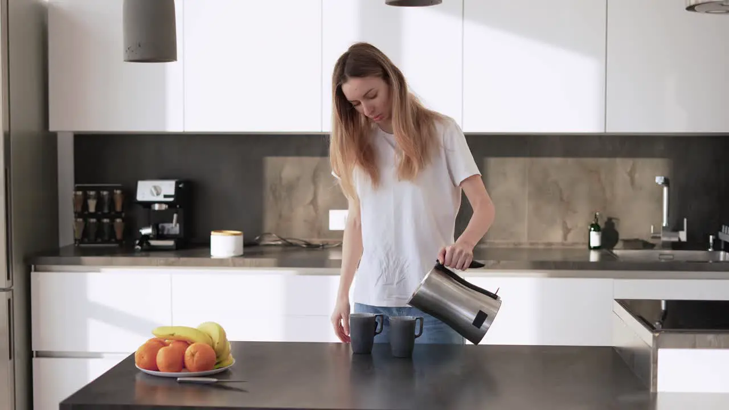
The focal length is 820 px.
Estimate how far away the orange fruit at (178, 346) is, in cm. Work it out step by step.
Opposite edges: (168, 341), (186, 350)
Physical size ≈ 4.0 cm
Size in the image = √((186 − 168)² + (350 − 341)²) = 20 px
Depth = focal length × physical size / size in the image = 820 × 4.0 / 20 = 164.0 cm
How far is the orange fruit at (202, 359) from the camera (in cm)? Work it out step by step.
Opposite edges: (184, 357), (216, 357)
Physical size ≈ 6.5 cm
Size in the image = 216 − 184 = 32 px
Depth = focal length × physical size / size in the image = 820 × 6.5 / 32 = 166.6 cm
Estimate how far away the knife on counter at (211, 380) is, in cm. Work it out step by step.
Opposite edges: (176, 379), (246, 381)
Physical size ≈ 13.8 cm
Size in the image = √((246 − 176)² + (381 − 379)²) = 70 px
Depth = focal length × physical size / size in the image = 820 × 13.8 / 70 = 161.7 cm
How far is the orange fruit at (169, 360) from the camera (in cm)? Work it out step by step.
Opposite edges: (156, 358), (183, 358)
Physical size ≈ 5.5 cm
Size in the image = 183 − 156 = 27 px
Depth = focal length × physical size / size in the image = 820 × 5.5 / 27 = 167.0 cm
